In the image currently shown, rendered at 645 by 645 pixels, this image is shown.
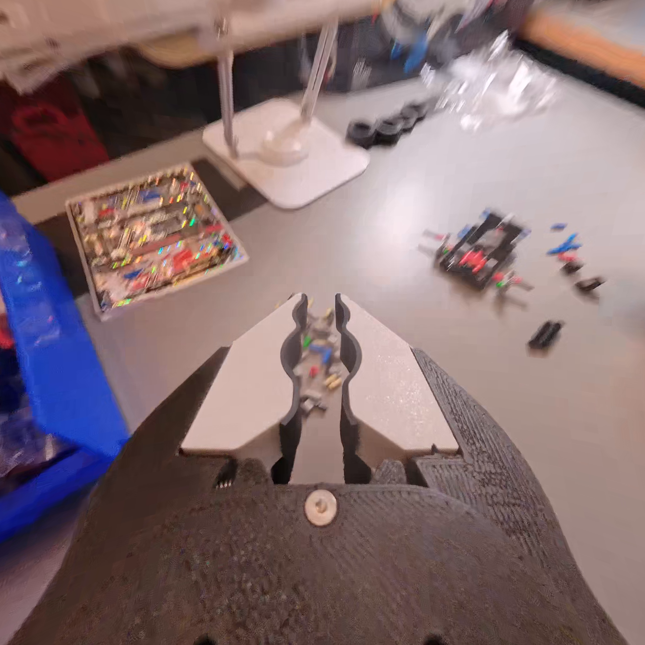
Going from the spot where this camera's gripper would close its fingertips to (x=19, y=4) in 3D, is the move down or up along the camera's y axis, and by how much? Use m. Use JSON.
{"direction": "up", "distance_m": 0.172}

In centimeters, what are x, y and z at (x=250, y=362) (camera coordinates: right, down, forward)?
(-2.4, 1.3, 8.9)

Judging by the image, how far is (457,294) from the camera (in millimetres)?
309

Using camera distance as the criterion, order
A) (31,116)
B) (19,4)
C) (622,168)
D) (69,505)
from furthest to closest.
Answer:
(31,116), (622,168), (69,505), (19,4)

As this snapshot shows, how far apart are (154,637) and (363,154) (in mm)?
487

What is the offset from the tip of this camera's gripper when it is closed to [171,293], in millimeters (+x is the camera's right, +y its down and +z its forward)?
(-165, -18, 143)

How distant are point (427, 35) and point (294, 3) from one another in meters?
0.360

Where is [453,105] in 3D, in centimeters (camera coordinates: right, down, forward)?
(23.2, -38.4, 48.0)

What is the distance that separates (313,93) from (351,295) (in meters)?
0.323

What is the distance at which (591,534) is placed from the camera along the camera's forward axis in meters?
0.214

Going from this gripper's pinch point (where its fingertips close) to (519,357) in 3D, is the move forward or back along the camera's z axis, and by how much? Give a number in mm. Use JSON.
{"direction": "forward", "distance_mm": 125}

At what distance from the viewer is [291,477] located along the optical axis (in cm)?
22.4

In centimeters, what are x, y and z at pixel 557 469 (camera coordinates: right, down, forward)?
(20.2, 12.7, 23.3)

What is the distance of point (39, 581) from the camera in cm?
19.1

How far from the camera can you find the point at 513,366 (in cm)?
27.3

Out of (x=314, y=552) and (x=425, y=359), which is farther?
(x=425, y=359)

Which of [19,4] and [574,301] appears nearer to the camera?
[19,4]

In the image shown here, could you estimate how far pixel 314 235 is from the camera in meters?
0.340

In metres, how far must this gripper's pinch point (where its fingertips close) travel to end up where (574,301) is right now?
0.329

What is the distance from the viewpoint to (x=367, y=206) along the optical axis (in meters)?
0.366

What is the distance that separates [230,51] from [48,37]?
0.133m

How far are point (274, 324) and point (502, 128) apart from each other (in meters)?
0.583

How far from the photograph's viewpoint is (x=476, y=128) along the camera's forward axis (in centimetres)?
45.6

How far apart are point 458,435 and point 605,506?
28.1 centimetres

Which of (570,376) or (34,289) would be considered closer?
(34,289)

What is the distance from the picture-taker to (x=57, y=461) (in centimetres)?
18.9

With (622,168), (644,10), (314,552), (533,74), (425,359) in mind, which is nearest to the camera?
(314,552)
